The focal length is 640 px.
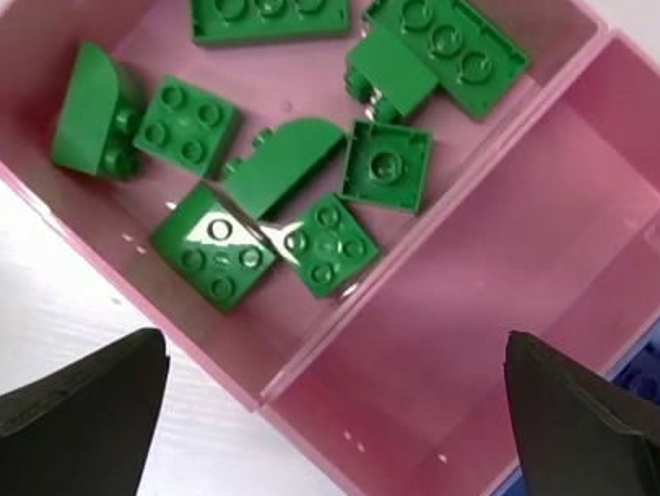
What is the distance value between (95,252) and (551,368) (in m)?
0.145

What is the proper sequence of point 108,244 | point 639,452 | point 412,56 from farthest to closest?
point 412,56 > point 108,244 > point 639,452

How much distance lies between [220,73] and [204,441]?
15.7 centimetres

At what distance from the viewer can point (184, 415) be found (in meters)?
0.276

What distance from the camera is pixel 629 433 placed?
8.3 centimetres

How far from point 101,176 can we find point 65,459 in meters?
0.168

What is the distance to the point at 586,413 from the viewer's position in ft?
0.307

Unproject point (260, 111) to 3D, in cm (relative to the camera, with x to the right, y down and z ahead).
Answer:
(-2.9, -5.7, 27.2)

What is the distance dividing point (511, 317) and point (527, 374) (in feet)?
0.474

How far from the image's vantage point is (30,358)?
0.917 ft

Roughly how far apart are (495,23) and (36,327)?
23.0 centimetres

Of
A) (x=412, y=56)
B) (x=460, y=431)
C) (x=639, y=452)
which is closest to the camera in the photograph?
(x=639, y=452)

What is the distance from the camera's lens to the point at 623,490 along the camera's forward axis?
8.0cm

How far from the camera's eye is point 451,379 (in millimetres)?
268

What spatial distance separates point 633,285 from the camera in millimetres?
227

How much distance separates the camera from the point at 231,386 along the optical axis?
0.655ft

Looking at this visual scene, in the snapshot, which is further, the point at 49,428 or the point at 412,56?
the point at 412,56

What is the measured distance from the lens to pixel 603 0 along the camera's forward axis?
26.8 cm

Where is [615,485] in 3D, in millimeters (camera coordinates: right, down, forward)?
(38, 32, 82)

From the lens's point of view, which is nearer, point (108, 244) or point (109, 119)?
point (108, 244)

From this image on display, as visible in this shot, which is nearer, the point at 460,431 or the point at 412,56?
the point at 412,56

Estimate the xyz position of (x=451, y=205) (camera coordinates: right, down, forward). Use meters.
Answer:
(0.038, -0.013, 0.200)

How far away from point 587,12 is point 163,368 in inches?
6.47
